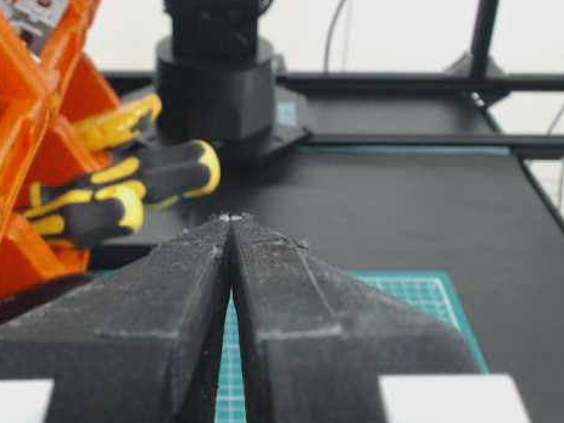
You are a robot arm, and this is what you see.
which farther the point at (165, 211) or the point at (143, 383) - The point at (165, 211).
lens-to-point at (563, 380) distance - 9.2 cm.
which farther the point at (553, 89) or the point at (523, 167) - The point at (553, 89).
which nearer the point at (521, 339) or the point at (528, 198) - The point at (521, 339).
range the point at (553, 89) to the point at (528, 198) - 29.8 cm.
